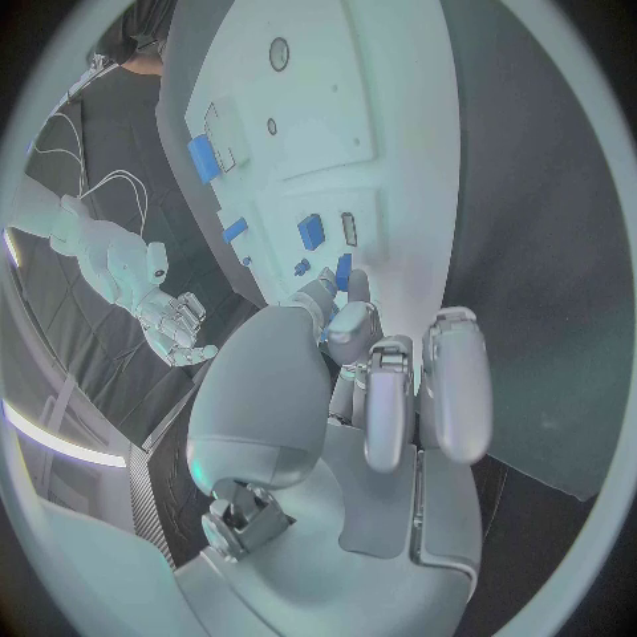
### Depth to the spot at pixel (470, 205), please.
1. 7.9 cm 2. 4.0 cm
1

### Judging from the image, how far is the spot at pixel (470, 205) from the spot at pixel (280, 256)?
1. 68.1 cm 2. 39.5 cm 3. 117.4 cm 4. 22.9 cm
4

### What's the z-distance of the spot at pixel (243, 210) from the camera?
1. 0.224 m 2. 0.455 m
1

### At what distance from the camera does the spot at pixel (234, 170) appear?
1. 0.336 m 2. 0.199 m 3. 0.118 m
2

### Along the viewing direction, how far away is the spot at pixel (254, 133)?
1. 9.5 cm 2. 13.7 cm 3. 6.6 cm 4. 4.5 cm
2

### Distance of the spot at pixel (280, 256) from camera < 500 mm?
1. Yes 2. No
1

